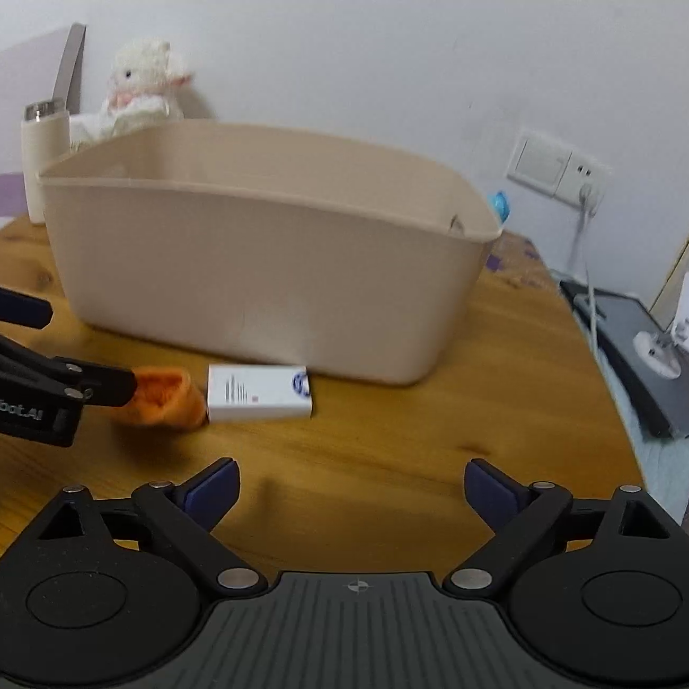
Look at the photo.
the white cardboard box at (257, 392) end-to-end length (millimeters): 59
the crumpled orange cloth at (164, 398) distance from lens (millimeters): 187
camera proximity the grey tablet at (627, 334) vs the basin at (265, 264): basin
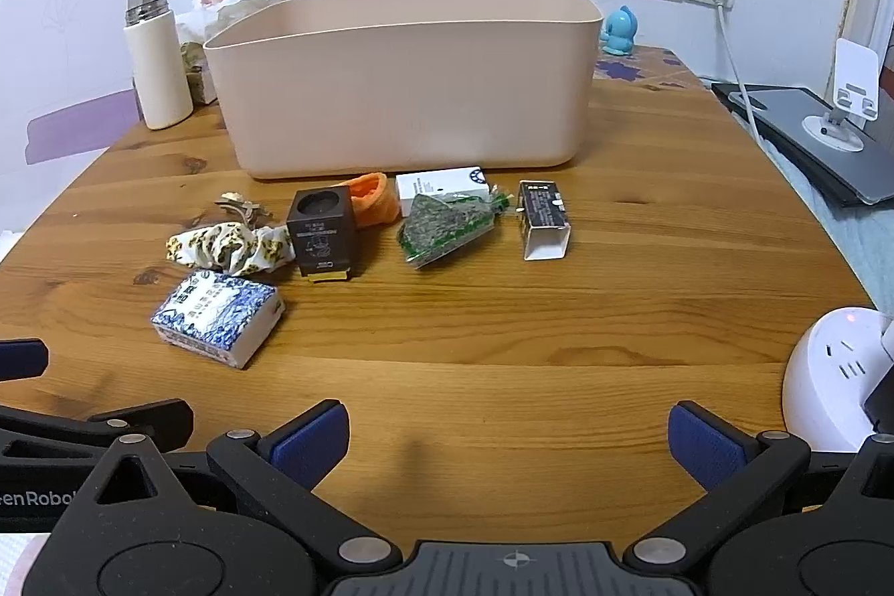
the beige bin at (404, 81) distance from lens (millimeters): 295
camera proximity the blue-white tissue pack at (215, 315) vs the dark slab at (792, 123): blue-white tissue pack
